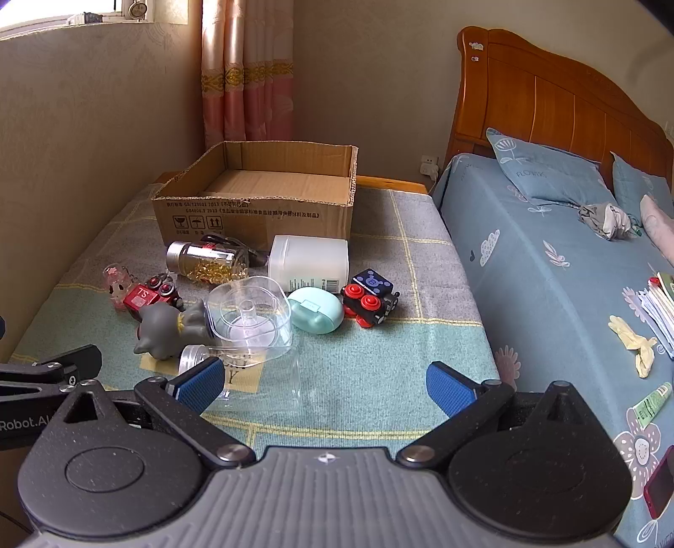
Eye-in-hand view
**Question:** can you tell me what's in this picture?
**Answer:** a robot gripper faces a cloth-covered table with toys, containers and a cardboard box on it, next to a bed with blue bedding.

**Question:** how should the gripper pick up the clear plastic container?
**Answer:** gently, without squeezing hard

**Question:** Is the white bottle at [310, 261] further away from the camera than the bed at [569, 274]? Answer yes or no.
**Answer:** no

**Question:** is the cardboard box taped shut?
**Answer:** no, its top is open.

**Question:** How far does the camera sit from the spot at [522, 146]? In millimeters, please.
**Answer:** 1030 millimetres

